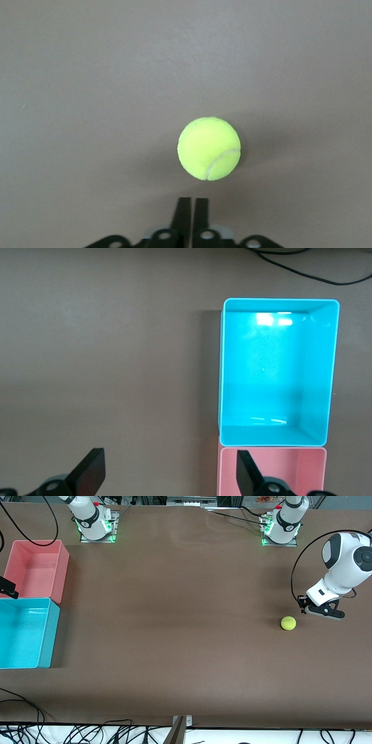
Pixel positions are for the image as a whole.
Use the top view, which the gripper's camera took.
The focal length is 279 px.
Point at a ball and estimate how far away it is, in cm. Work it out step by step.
Position in the image: (208, 149)
Edge pixels: (177, 149), (241, 149)
Size in pixels = 241 − 177 = 64 px
Real size ≈ 6.5 cm
Depth = focal length × real size / size in pixels = 279 × 6.5 / 64 = 28.3 cm
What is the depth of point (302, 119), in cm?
32.0
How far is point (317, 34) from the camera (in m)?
0.315
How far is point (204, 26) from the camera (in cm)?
31.8
